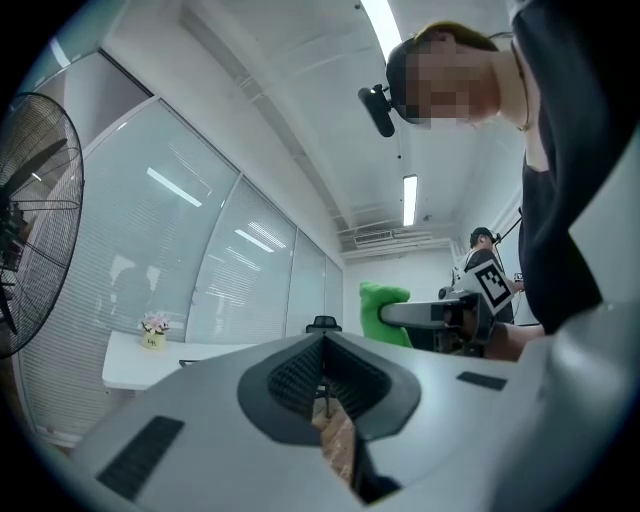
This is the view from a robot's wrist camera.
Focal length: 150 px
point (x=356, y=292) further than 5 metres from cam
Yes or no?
no
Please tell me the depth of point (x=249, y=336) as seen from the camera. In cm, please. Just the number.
112.9
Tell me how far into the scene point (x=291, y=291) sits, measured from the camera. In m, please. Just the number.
1.737
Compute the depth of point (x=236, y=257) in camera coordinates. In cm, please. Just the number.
116.5
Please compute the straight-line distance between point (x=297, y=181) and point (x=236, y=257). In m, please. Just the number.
1.582
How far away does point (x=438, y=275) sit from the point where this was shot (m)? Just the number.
2.649
